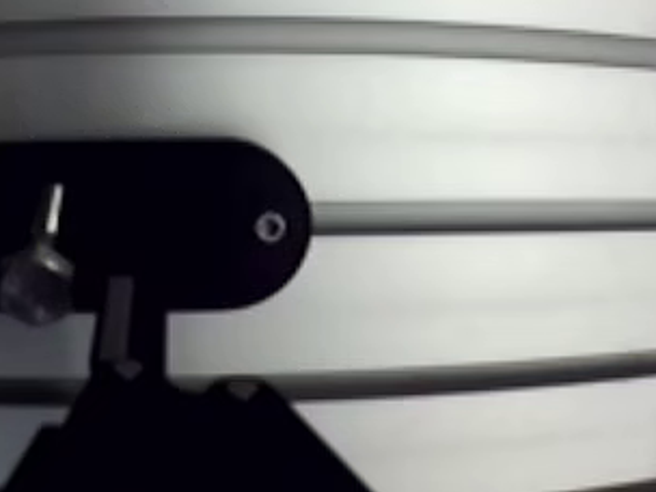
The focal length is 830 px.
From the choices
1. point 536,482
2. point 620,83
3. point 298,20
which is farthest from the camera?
point 536,482

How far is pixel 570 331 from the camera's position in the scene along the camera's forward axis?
254 millimetres

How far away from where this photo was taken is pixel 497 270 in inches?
9.61

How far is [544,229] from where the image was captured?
24.6 cm

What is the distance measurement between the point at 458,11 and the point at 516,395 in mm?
119

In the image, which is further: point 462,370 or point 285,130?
point 462,370

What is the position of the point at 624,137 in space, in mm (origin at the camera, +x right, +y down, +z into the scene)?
(92, -32, 242)

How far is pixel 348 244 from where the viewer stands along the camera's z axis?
23.3 cm

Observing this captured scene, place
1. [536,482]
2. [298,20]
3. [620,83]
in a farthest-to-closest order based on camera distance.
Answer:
[536,482], [620,83], [298,20]

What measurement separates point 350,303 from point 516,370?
63mm

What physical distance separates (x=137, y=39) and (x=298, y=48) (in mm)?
44

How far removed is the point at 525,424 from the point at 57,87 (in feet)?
0.578

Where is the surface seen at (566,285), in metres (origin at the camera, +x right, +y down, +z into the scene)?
(0.075, 0.012, 0.250)

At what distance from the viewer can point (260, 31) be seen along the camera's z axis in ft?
0.719

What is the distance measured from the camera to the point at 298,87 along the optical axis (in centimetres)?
22.0

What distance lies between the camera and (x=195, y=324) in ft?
0.751

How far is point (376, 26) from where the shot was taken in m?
0.225

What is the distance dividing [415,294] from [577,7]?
3.83 inches

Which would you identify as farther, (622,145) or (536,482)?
(536,482)

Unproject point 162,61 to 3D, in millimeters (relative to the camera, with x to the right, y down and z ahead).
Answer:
(-43, -49, 211)

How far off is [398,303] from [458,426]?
0.047m

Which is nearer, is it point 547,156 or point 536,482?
point 547,156

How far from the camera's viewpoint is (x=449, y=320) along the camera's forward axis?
244 mm
